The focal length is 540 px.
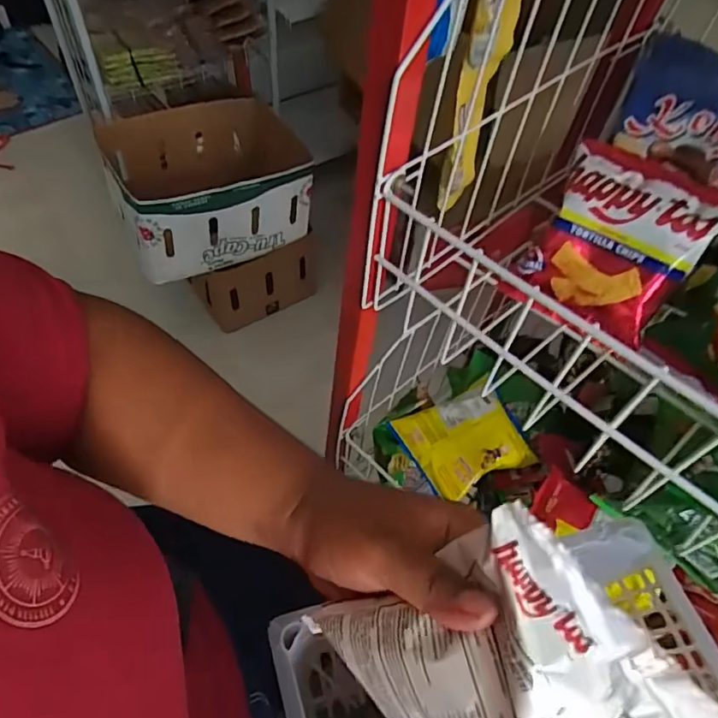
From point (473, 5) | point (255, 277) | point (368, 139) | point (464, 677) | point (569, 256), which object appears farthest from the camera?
point (255, 277)

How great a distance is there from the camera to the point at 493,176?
0.506 metres

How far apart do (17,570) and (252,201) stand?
1.053 metres

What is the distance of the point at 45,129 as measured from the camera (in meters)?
1.826

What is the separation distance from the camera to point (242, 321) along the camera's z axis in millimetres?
1396

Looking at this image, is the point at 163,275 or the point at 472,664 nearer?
the point at 472,664

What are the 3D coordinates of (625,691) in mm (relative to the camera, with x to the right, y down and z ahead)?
(89, 114, 188)

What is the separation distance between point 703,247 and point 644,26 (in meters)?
0.231

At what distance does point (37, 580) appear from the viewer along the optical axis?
16.7cm

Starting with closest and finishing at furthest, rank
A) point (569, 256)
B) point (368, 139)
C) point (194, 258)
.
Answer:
point (368, 139)
point (569, 256)
point (194, 258)

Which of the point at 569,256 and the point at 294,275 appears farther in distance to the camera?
the point at 294,275

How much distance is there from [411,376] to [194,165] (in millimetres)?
1015

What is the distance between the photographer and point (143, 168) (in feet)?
4.246

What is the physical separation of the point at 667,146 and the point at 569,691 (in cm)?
43.1

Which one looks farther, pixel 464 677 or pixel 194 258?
pixel 194 258

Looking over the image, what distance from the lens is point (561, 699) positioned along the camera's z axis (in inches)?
7.14

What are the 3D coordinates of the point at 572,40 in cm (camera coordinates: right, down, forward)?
(15.8, -24.1, 44.3)

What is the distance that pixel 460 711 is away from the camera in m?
0.194

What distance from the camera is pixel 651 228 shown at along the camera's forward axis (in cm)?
43.1

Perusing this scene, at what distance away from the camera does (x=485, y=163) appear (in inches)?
18.65

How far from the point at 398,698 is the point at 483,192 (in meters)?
0.431

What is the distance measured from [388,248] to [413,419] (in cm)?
31.7

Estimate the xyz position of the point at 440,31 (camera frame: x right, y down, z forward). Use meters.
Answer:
(0.049, -0.208, 0.362)
